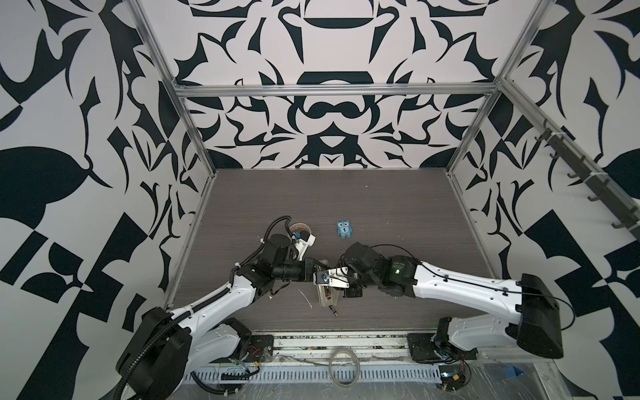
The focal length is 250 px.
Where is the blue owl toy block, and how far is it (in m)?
(344, 228), 1.004 m
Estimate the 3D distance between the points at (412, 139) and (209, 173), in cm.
98.4
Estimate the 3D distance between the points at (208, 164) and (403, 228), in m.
0.937
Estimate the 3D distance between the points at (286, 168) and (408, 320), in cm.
83.0
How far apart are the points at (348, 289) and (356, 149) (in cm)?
70.8
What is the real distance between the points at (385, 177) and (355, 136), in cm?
25.7
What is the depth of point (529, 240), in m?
0.808
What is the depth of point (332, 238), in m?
0.997
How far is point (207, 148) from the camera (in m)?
1.178
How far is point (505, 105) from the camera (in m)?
0.888
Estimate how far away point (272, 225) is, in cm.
64.0
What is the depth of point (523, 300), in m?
0.433
